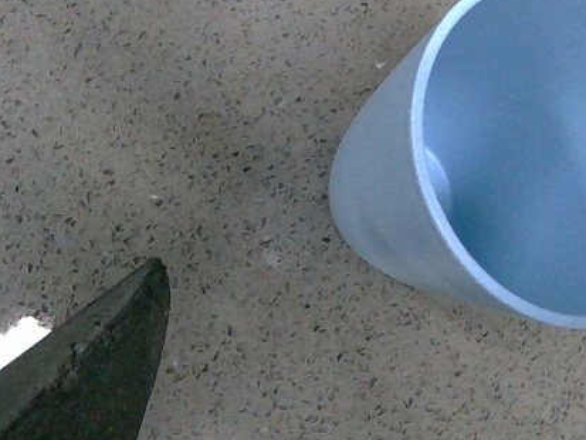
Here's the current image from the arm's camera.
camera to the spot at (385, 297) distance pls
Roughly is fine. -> 21 centimetres.
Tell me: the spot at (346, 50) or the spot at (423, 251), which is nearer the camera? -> The spot at (423, 251), I think.
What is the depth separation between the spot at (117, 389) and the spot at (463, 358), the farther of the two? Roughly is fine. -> 13 centimetres more distance.
